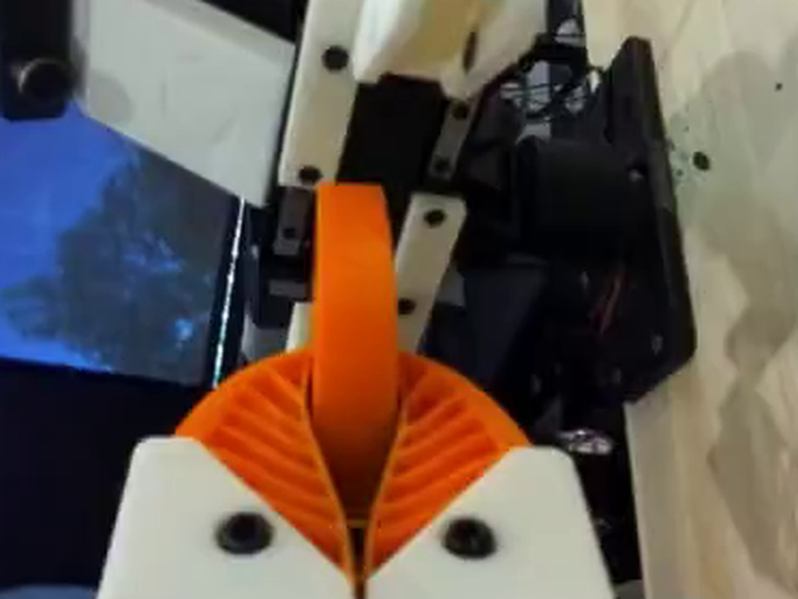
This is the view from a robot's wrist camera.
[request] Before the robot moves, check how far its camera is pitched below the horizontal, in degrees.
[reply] 10°.
